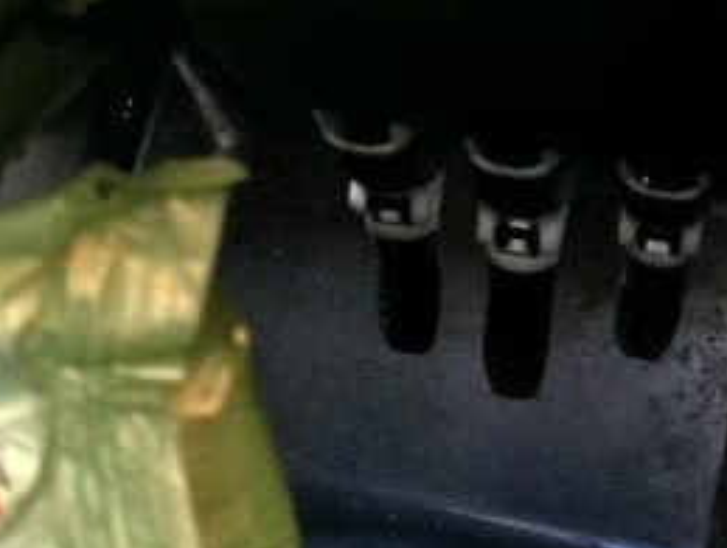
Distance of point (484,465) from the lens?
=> Its depth is about 28.8cm.
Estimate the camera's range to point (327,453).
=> Maybe 30.8cm.
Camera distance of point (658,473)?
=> Approximately 26.7cm.
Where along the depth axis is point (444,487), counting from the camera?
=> The camera is 29.2cm from point (444,487).
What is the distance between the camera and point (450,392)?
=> Maybe 29.2cm.
